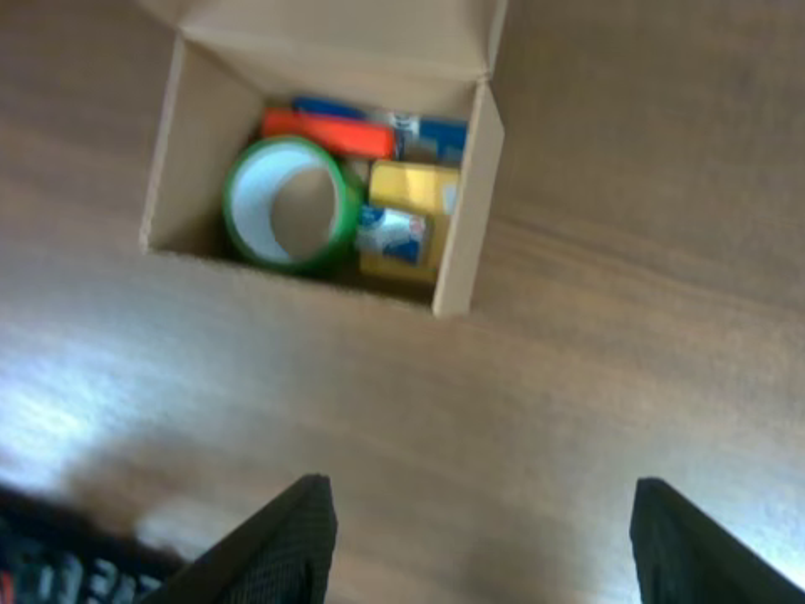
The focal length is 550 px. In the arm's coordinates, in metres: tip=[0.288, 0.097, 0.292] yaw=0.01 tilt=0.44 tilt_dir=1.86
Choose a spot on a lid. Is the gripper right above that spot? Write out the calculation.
Lid: pixel (431, 36)
Going straight down, the gripper lands at: (540, 346)
Error right in the picture ~ -0.058 m
Error up in the picture ~ 0.181 m
Picture right, in the arm's axes = (cos(yaw), sin(yaw)) = (cos(0.01), sin(0.01)) = (1.000, 0.010)
Picture up, in the arm's axes = (-sin(yaw), cos(yaw)) = (-0.010, 1.000)
Move = error right * picture right + error up * picture up = -0.058 * (1.000, 0.010) + 0.181 * (-0.010, 1.000) = (-0.060, 0.180) m
Goal = tip + move = (0.288, 0.097) + (-0.060, 0.180) = (0.228, 0.277) m
Length of the move = sqrt((-0.060)**2 + 0.180**2) = 0.190 m
Lined up (within 0.02 m)? 0.190 >= 0.02, so no
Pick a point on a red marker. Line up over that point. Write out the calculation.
Red marker: pixel (349, 136)
Going straight down, the gripper lands at: (540, 346)
Error right in the picture ~ -0.131 m
Error up in the picture ~ 0.145 m
Picture right, in the arm's axes = (cos(yaw), sin(yaw)) = (cos(0.01), sin(0.01)) = (1.000, 0.010)
Picture up, in the arm's axes = (-sin(yaw), cos(yaw)) = (-0.010, 1.000)
Move = error right * picture right + error up * picture up = -0.131 * (1.000, 0.010) + 0.145 * (-0.010, 1.000) = (-0.132, 0.144) m
Goal = tip + move = (0.288, 0.097) + (-0.132, 0.144) = (0.156, 0.241) m
Length of the move = sqrt((-0.132)**2 + 0.144**2) = 0.195 m
Already lined up (within 0.02 m)? 0.195 >= 0.02, so no
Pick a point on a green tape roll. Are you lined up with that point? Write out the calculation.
Green tape roll: pixel (282, 160)
Going straight down, the gripper lands at: (540, 346)
Error right in the picture ~ -0.184 m
Error up in the picture ~ 0.133 m
Picture right, in the arm's axes = (cos(yaw), sin(yaw)) = (cos(0.01), sin(0.01)) = (1.000, 0.010)
Picture up, in the arm's axes = (-sin(yaw), cos(yaw)) = (-0.010, 1.000)
Move = error right * picture right + error up * picture up = -0.184 * (1.000, 0.010) + 0.133 * (-0.010, 1.000) = (-0.185, 0.131) m
Goal = tip + move = (0.288, 0.097) + (-0.185, 0.131) = (0.103, 0.228) m
Length of the move = sqrt((-0.185)**2 + 0.131**2) = 0.227 m
Lined up (within 0.02 m)? 0.227 >= 0.02, so no
